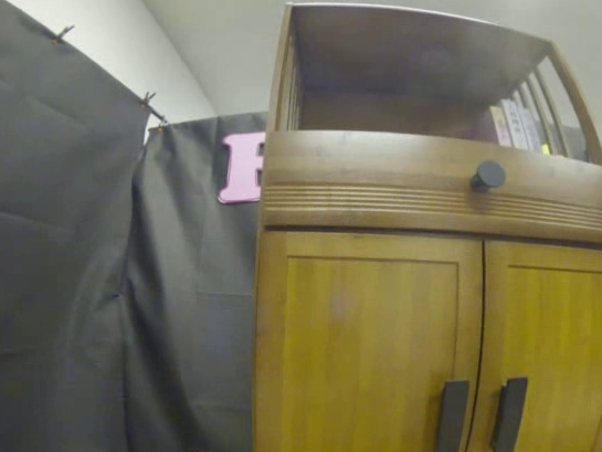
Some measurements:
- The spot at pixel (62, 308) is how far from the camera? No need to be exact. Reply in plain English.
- The spot at pixel (62, 308) sits about 929 mm away.
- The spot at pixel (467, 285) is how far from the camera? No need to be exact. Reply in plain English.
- The spot at pixel (467, 285) sits about 386 mm away.
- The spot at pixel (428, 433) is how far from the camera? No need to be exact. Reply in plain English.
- The spot at pixel (428, 433) sits about 338 mm away.
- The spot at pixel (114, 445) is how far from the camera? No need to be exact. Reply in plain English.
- The spot at pixel (114, 445) sits about 901 mm away.
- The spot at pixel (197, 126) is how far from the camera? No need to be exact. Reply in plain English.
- The spot at pixel (197, 126) sits about 1480 mm away.
